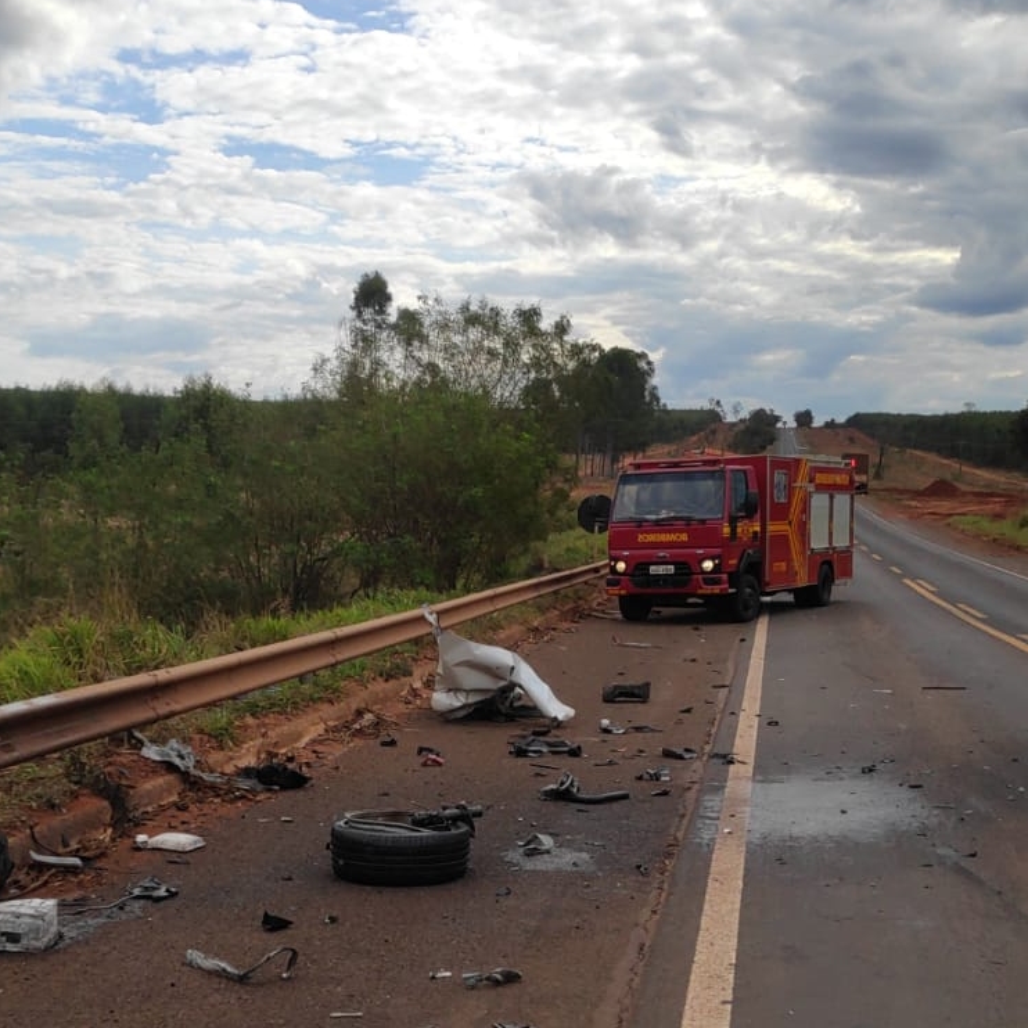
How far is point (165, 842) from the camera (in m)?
6.363
